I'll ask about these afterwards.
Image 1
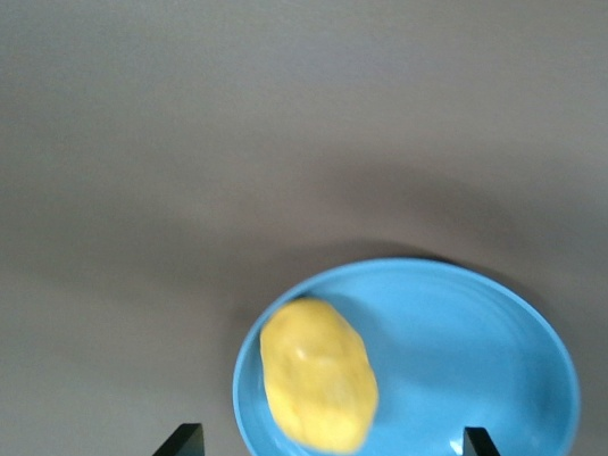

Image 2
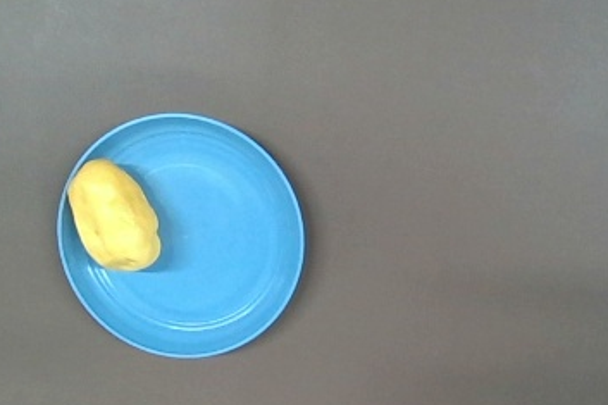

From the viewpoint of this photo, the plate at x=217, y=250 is 21.8in away.
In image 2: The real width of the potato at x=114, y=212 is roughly 2.3in.
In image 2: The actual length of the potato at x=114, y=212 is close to 3.6in.
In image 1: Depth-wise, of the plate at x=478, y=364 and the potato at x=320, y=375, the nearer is the potato.
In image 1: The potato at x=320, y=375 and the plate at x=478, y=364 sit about 3.9in from each other.
